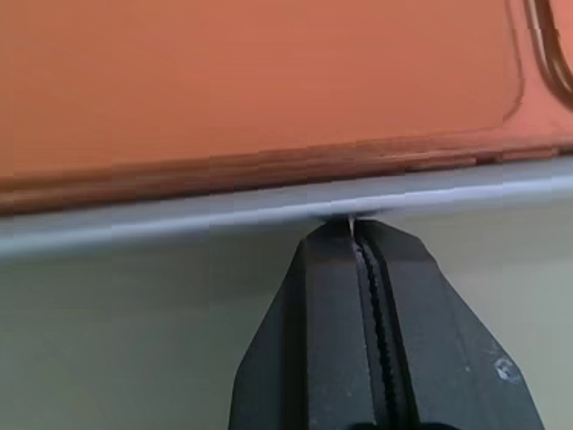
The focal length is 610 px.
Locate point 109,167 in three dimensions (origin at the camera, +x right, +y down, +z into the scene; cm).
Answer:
(-2.5, -0.7, 8.5)

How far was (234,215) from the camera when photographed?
8.7cm

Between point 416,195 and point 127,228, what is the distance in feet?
0.136

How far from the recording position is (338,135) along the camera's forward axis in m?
0.088

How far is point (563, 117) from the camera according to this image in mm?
87

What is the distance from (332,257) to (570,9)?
0.052 m

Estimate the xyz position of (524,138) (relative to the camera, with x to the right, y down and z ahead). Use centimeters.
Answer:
(3.5, -1.1, 8.7)

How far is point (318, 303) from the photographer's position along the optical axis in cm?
7.0

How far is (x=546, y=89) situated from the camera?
0.288 ft

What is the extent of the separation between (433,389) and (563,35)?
5.7 centimetres

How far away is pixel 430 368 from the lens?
0.208 feet

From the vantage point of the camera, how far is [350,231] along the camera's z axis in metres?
0.083

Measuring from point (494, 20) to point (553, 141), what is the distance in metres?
0.020

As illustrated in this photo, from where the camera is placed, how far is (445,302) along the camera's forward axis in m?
0.071

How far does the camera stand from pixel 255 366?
0.226 ft

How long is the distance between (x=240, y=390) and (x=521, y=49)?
63 millimetres

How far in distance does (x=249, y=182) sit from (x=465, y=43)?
0.126 ft

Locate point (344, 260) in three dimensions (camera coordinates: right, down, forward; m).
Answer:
(0.007, 0.006, 0.076)
